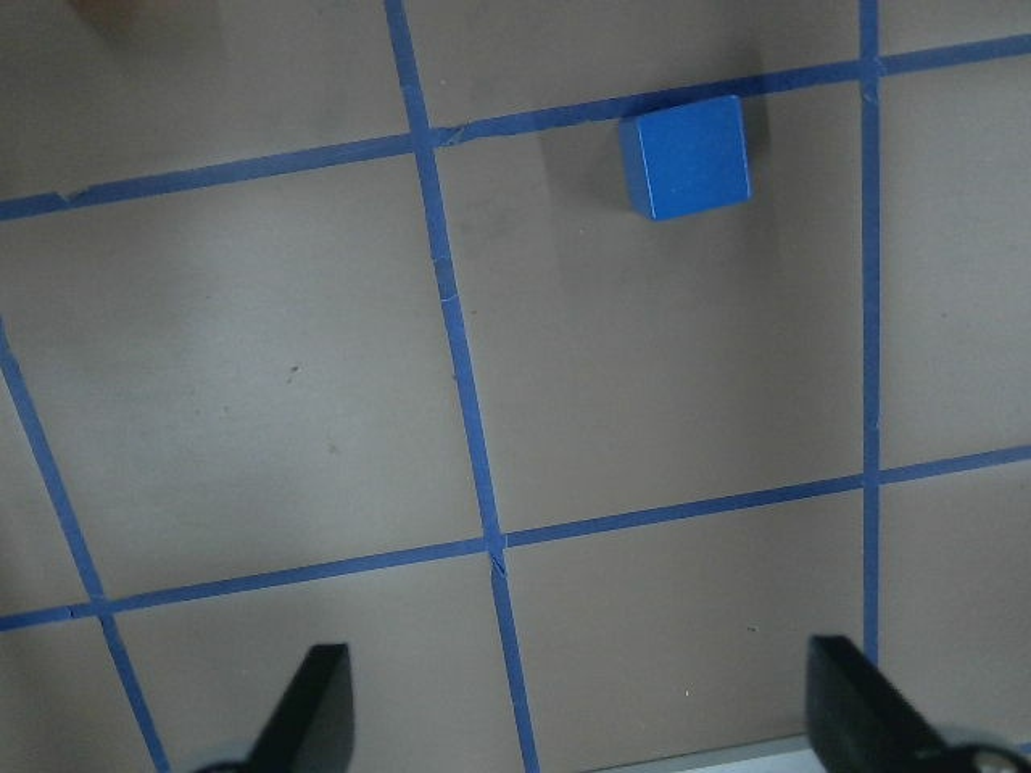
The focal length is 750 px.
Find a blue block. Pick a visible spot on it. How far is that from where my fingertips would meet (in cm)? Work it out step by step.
Where the fingertips would meet: at (573, 656), depth ≈ 16.0 cm
Blue block: at (685, 157), depth ≈ 35.4 cm
Forward = object depth - fingertip depth = 35.4 - 16.0 = 19.4 cm
Right of the fingertips ≈ 6.7 cm
Down from the fingertips ≈ -16.6 cm
Total distance = √(forward² + right² + down²) = √(19.4² + 6.7² + (-16.6)²) = 26.4 cm
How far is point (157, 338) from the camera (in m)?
0.414
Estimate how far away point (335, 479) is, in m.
0.446
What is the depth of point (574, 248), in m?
0.413
